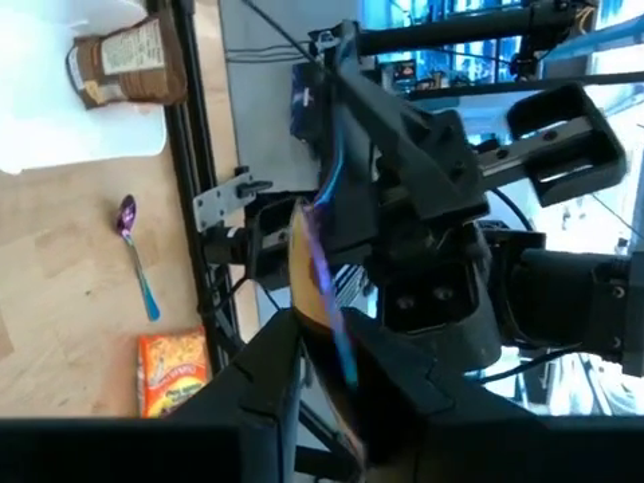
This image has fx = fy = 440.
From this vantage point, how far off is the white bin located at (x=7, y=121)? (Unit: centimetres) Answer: 37.1
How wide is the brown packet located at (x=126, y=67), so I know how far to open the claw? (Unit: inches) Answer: 2.6
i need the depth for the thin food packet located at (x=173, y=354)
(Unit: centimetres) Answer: 55.2
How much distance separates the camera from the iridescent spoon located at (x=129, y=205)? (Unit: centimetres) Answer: 48.0
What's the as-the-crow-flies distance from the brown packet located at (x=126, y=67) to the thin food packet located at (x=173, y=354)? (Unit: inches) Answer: 13.4
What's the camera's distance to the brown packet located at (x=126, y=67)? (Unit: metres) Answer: 0.400
